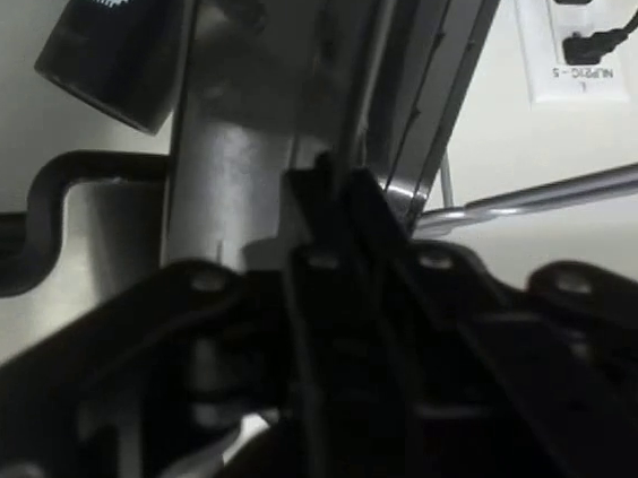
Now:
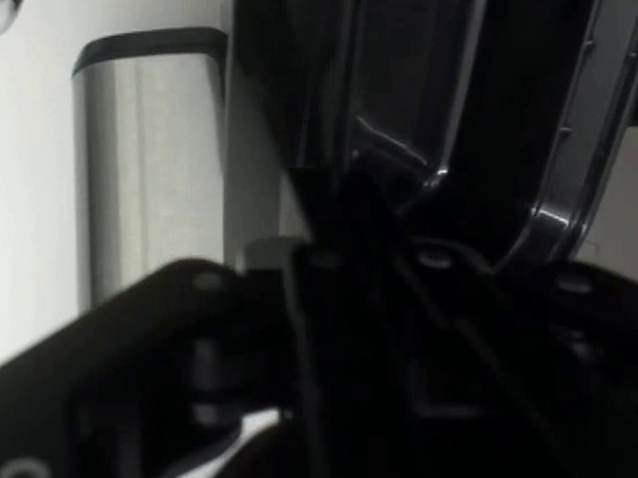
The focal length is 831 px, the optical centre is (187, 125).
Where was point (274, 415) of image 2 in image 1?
moved
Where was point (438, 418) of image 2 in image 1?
on the gripper
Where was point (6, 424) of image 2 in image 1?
on the gripper
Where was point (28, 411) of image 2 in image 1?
on the gripper
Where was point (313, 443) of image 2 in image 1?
on the gripper
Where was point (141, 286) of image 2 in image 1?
on the gripper
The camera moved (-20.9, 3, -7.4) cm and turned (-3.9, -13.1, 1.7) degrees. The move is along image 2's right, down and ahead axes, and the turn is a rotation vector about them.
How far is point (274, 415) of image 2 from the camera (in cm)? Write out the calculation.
In image 1: it moved, so can't triangulate
Depth by eye ≈ 12.7 cm
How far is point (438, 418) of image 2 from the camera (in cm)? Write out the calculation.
In image 1: it moves with the camera, so can't triangulate
Depth by eye ≈ 9.4 cm
